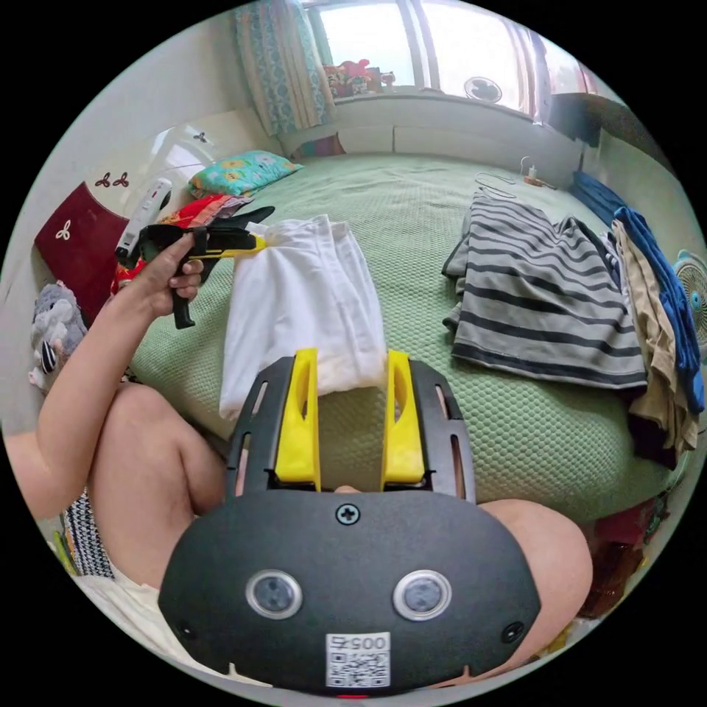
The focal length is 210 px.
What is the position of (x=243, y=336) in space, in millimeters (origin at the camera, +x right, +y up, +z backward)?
(-108, 19, -181)

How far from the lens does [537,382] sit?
135mm

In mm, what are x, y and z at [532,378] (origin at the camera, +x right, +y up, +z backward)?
(152, -19, -138)

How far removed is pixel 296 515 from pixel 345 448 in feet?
0.389

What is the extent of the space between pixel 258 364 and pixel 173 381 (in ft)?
0.637

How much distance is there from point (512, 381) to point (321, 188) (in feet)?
2.070

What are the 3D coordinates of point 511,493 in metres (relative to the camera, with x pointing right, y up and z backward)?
(0.124, -0.108, -0.113)

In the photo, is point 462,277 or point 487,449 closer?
point 487,449

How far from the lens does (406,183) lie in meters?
0.420

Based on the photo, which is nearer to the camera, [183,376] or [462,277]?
[462,277]

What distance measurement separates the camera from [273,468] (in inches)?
2.30

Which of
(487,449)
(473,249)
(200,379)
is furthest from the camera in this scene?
(200,379)

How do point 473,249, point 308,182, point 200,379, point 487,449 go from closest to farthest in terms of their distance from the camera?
point 487,449 → point 473,249 → point 200,379 → point 308,182

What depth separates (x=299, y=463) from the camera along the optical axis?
6.1 cm

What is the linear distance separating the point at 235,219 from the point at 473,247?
0.591 m

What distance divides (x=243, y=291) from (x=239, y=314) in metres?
0.031

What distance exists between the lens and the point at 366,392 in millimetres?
168

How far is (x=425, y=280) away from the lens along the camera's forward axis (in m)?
0.224

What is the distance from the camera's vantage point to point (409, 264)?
0.239 metres

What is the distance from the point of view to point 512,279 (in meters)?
0.157

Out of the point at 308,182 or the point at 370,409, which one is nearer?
the point at 370,409

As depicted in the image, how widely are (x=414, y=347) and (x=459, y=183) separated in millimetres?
614

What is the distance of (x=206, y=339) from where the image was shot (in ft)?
0.801
